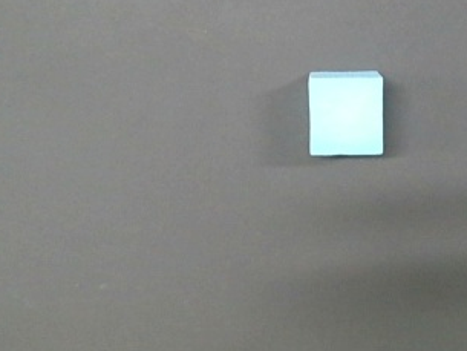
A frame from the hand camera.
**Let's figure out how wide the light blue block is.**
Approx. 5.6 centimetres

**Along the viewing direction, how far away is the light blue block?**
Approx. 46.2 centimetres

